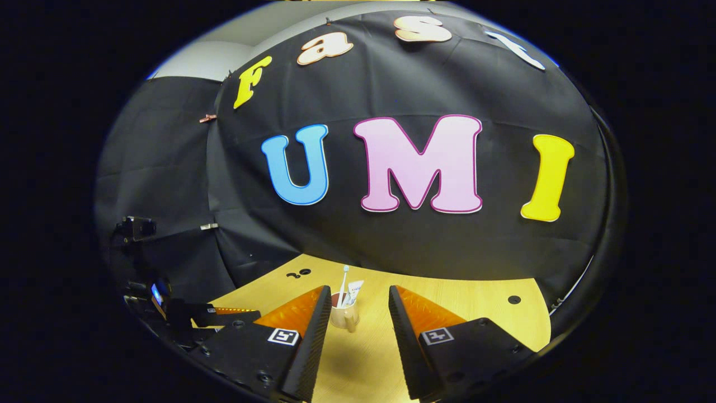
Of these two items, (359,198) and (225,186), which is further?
(225,186)

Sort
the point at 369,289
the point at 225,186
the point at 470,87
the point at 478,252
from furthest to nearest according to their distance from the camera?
the point at 225,186, the point at 369,289, the point at 478,252, the point at 470,87

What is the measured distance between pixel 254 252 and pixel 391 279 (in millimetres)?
766

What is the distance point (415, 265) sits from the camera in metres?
0.61

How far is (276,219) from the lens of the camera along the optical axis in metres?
0.81

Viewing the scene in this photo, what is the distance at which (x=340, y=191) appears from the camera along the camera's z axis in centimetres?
60.7

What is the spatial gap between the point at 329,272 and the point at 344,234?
0.754 feet

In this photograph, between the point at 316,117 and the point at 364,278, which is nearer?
the point at 316,117

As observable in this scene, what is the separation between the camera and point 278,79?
0.50 meters

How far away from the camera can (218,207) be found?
0.80 meters

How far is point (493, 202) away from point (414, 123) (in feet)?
1.13

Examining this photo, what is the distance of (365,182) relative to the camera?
0.56 meters

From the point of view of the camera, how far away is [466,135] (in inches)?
15.38

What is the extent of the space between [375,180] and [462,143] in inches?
11.30

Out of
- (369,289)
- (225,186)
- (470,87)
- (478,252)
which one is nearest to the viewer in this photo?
(470,87)

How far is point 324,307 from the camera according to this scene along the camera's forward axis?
108mm

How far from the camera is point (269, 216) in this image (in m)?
0.82

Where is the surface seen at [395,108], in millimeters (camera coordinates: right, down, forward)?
(106, -315, 438)

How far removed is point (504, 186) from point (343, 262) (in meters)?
0.72

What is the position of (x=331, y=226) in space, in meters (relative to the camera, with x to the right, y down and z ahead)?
(-0.102, 0.090, 0.689)

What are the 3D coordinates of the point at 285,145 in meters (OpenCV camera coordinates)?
(-0.272, -0.259, 0.601)

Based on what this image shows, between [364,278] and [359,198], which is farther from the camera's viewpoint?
[364,278]

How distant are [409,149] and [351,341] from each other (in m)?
0.62
